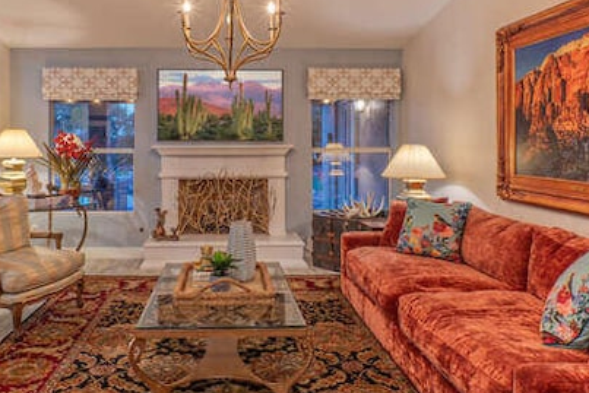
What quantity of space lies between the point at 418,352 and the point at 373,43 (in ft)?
13.1

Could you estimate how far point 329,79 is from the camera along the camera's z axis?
5.51 meters

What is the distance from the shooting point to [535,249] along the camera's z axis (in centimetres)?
305

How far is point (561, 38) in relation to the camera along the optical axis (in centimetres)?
314

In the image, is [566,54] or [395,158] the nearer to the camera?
[566,54]

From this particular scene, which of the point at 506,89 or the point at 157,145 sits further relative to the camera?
the point at 157,145

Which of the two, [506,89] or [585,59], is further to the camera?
[506,89]

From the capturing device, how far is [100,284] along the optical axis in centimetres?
435

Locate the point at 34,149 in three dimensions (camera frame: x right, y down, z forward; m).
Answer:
(-2.67, -0.48, 4.40)

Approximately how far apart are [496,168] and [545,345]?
200 cm

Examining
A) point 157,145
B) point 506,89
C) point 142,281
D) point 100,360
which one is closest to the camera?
point 100,360

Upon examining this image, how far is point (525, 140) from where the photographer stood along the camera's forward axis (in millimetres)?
3560

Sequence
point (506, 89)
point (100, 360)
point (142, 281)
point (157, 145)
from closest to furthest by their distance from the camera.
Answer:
point (100, 360) → point (506, 89) → point (142, 281) → point (157, 145)

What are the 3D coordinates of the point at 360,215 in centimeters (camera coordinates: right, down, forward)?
(71, 19, 526)

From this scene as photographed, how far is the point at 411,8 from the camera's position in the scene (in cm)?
474

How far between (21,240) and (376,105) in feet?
14.1

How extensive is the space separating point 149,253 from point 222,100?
2.02 metres

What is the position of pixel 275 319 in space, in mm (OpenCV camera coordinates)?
(-110, 626, 2435)

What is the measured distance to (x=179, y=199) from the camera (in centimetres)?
549

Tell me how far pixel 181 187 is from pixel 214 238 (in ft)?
2.48

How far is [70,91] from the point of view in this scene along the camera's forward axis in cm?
511

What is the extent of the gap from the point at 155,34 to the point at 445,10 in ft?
10.3

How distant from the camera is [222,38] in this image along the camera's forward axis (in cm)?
498
